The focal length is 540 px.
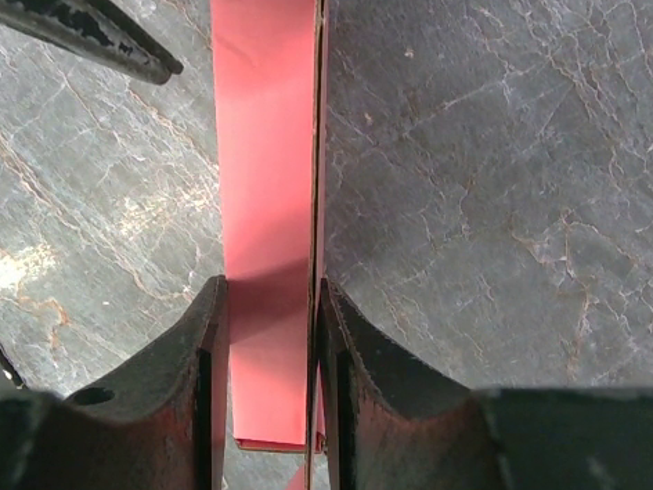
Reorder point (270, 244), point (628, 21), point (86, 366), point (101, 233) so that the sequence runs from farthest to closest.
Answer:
1. point (86, 366)
2. point (101, 233)
3. point (628, 21)
4. point (270, 244)

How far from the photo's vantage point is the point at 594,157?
0.201 meters

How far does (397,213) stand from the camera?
21.2 centimetres

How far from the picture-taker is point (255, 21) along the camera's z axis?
0.109 m

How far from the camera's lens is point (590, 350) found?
0.773 feet

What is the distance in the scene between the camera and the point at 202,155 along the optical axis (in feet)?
0.667

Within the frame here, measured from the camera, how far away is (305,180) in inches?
4.86

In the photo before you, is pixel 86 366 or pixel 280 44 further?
pixel 86 366

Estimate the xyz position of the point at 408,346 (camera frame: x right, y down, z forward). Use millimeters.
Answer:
(35, 43, 238)

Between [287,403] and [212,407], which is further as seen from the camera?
[287,403]

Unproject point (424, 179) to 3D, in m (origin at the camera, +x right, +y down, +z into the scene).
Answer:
(0.036, -0.025, 0.206)

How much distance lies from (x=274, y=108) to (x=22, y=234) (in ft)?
0.520

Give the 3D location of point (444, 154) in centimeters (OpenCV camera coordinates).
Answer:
(4.3, -3.3, 20.1)

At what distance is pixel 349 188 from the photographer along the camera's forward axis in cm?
20.8

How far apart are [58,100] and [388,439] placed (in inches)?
7.51

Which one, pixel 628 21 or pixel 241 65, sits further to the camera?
pixel 628 21

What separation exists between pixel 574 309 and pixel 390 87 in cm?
11.8

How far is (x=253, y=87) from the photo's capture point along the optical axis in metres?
0.115

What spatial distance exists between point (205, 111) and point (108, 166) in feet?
0.151

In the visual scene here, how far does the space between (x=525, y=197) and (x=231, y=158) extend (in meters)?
0.128

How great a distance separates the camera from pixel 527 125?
196 mm

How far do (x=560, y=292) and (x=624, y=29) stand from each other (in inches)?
3.91

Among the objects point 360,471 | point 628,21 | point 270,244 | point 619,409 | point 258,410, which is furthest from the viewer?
point 628,21
